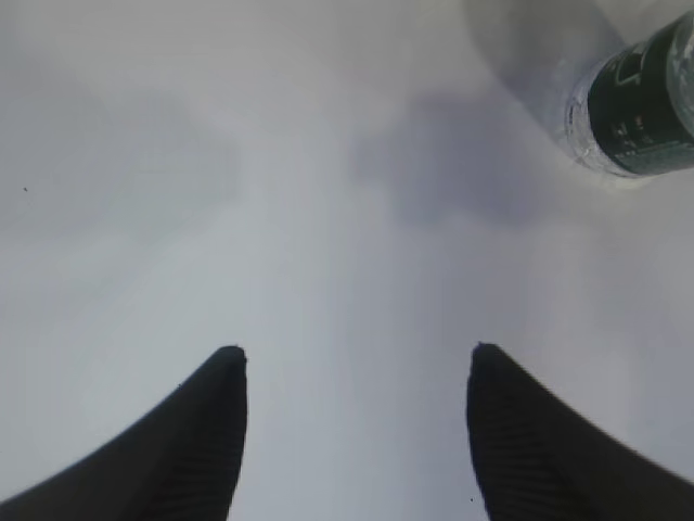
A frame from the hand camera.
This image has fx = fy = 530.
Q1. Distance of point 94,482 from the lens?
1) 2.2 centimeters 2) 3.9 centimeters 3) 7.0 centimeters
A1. 3)

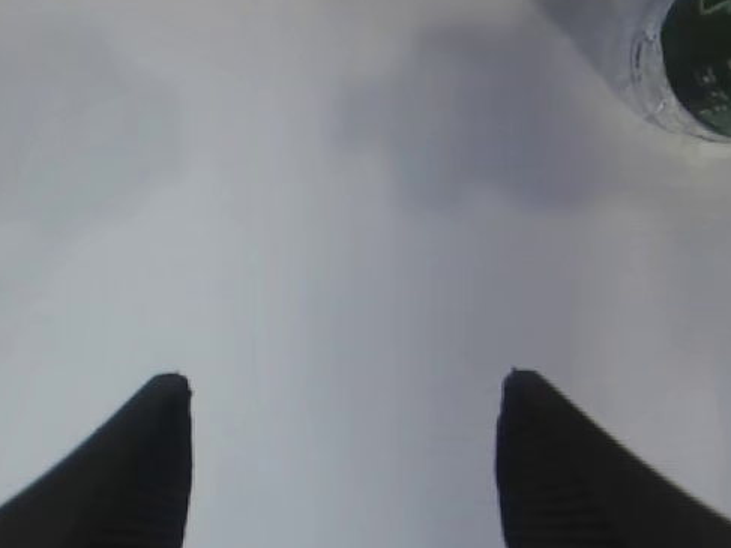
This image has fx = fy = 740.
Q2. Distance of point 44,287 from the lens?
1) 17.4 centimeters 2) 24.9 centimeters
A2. 2)

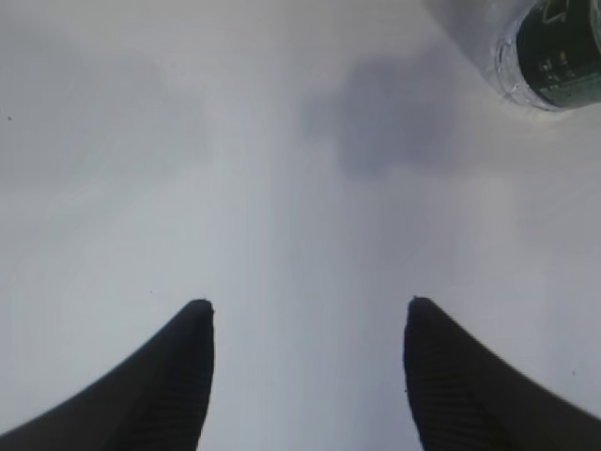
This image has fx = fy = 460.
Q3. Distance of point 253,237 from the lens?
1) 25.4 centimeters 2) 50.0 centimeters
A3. 1)

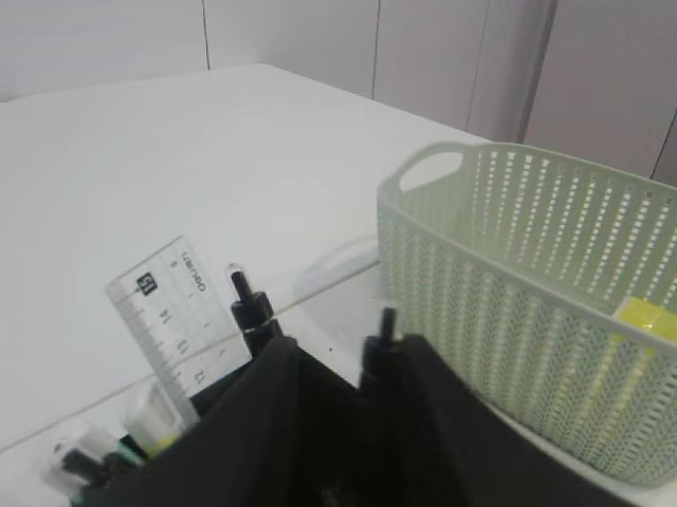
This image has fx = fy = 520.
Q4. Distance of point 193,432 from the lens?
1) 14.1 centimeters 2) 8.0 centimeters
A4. 2)

